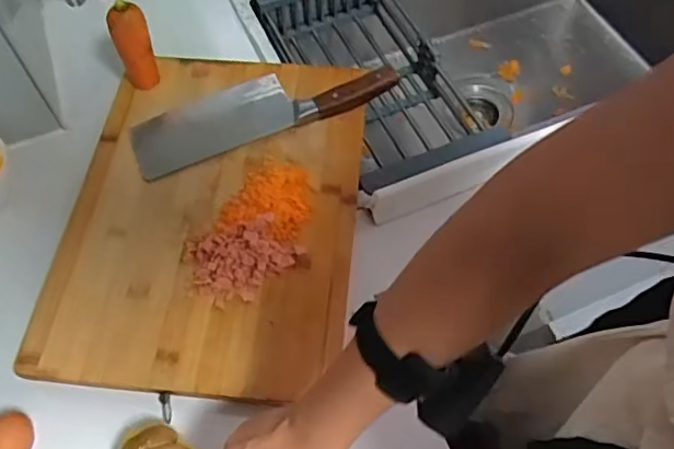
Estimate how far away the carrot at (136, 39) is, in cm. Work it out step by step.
Endpoints: (118, 0), (149, 90)
True size ~ 11.3 cm
Apparent size = sqrt((149 - 118)**2 + (90 - 0)**2) = 95 px
Focal length ~ 610 px
Depth = focal length * true size / apparent size = 610 * 11.3 / 95 = 72.6 cm
